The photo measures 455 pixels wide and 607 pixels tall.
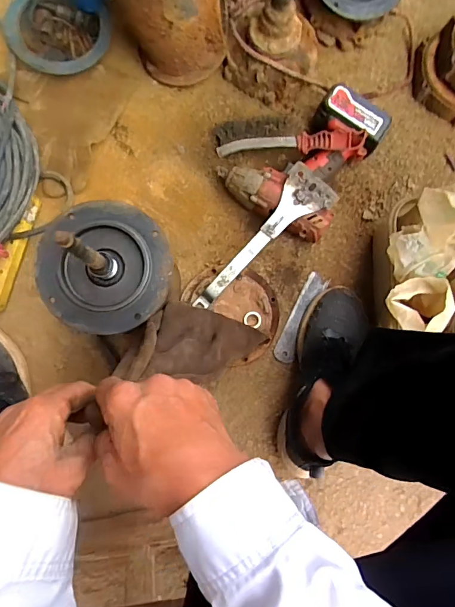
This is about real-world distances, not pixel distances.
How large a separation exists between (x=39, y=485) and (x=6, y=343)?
41.4 centimetres

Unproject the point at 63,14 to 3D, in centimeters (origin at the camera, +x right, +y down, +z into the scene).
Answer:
(-25.5, -44.9, 67.3)

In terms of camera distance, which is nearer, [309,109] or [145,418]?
[145,418]

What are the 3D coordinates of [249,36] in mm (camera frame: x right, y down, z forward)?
(35, -415, 674)

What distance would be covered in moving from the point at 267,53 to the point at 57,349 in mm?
556

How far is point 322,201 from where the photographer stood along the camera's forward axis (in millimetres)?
636

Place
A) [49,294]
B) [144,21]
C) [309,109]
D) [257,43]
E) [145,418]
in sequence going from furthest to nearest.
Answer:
1. [309,109]
2. [257,43]
3. [144,21]
4. [49,294]
5. [145,418]

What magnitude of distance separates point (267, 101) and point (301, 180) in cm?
17.1

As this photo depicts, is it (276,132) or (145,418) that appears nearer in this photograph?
(145,418)

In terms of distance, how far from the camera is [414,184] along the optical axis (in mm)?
727

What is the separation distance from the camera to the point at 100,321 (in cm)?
48.1

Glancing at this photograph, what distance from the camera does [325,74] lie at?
2.385ft

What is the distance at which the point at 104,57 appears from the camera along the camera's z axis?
0.686 meters

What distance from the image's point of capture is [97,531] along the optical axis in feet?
2.132

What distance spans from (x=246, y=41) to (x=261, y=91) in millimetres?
76

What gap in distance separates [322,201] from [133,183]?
11.66 inches

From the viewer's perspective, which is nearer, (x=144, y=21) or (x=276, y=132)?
(x=144, y=21)

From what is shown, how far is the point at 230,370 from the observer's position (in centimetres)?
67.6

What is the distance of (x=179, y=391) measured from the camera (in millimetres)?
314

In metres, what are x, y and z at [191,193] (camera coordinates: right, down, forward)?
(-0.058, -0.176, 0.693)

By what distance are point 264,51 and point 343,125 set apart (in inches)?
6.50

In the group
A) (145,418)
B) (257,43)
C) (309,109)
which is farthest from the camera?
(309,109)

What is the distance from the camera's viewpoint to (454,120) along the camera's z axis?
0.741 meters
